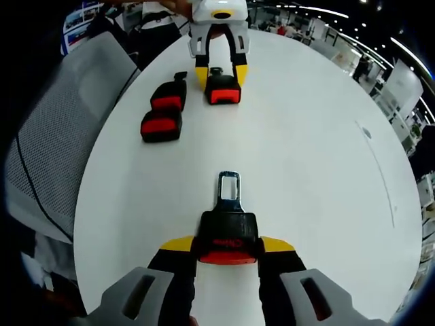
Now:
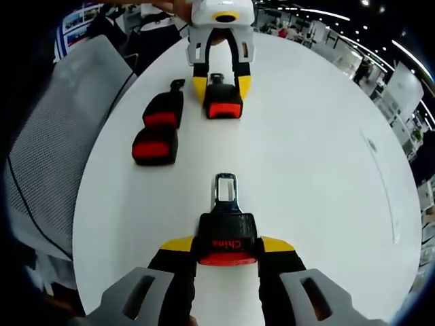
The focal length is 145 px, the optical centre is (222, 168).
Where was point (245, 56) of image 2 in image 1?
[242, 48]
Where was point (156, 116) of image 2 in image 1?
[163, 99]
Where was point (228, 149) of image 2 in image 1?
[228, 128]
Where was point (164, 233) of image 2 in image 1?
[167, 202]
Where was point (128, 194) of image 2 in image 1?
[134, 168]
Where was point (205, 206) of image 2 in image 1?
[207, 176]
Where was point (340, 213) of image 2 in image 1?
[336, 190]
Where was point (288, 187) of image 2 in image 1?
[284, 162]
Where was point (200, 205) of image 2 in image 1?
[202, 175]
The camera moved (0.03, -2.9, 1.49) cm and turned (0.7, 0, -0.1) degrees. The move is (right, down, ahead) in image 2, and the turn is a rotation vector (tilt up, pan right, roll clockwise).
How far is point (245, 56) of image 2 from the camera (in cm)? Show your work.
Same point in image 1: (242, 48)
Lens distortion: too large to triangulate
Estimated depth ≈ 17.6 cm
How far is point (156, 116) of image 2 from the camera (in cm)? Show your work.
Same point in image 1: (163, 99)
Lens distortion: too large to triangulate
Estimated depth ≈ 16.7 cm
